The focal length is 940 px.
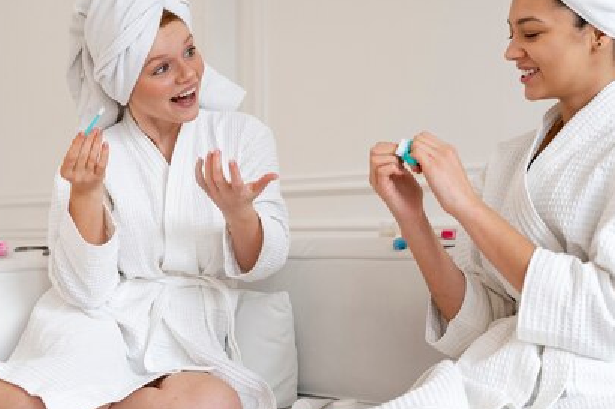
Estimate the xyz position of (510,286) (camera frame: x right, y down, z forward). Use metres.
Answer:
(0.30, 0.12, 1.41)

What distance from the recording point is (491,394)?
1.18 meters

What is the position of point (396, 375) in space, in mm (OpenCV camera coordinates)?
(168, 322, 1778)

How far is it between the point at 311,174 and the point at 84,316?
1.63m

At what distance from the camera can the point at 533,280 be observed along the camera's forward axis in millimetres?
1214

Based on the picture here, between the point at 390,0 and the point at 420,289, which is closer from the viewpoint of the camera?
the point at 420,289

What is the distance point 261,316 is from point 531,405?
78 centimetres

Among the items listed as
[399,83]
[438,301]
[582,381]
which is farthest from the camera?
[399,83]

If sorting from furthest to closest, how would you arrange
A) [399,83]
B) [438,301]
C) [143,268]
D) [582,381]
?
[399,83] → [143,268] → [438,301] → [582,381]

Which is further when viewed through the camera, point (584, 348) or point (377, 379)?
point (377, 379)

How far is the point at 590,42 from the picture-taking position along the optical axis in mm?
1359

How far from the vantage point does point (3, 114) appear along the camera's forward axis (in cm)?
423

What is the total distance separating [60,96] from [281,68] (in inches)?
46.3

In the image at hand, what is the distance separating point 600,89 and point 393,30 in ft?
5.56

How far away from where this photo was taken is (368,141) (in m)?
3.11

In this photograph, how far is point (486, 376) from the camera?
123 centimetres

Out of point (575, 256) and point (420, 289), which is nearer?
point (575, 256)

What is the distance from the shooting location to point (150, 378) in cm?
164

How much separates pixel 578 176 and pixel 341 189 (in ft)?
6.06

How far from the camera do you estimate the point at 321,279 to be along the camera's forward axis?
1.91 m

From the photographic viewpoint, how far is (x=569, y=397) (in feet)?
3.87

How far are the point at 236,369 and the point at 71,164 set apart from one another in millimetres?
474

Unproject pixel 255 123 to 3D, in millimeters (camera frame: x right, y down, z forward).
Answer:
(-108, -168, 1958)
